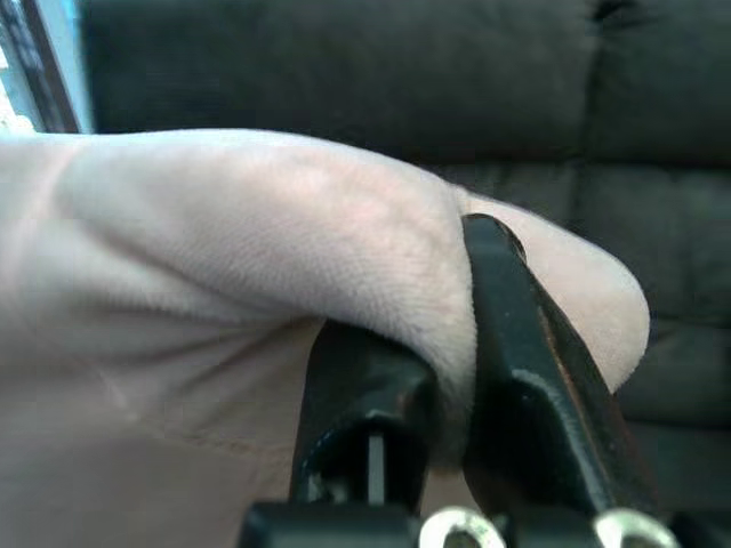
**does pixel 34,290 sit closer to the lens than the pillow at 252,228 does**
no

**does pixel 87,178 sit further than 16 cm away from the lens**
no

